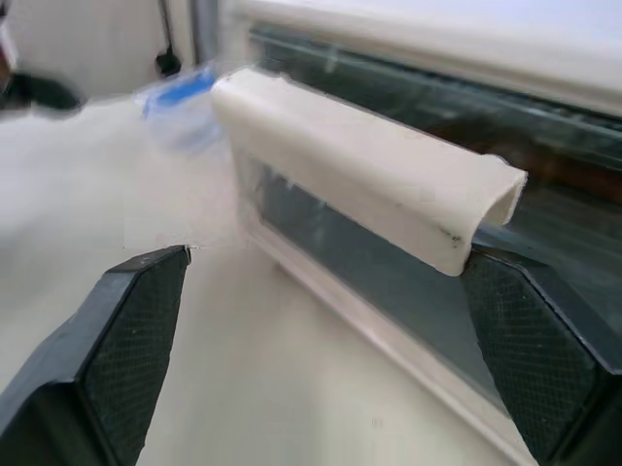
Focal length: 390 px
Input: Which is more close to camera, the long rounded bar handle at (x=360, y=174) or pixel (x=347, y=37)?
Output: long rounded bar handle at (x=360, y=174)
Input: Estimate, in the real 3D scene, the distance from the long rounded bar handle at (x=360, y=174) to pixel (x=336, y=44). [centimeters] Just the number.
Output: 9.1
Input: Is pixel (x=466, y=174) or is pixel (x=377, y=330) the farther one from the camera?
Output: pixel (x=377, y=330)
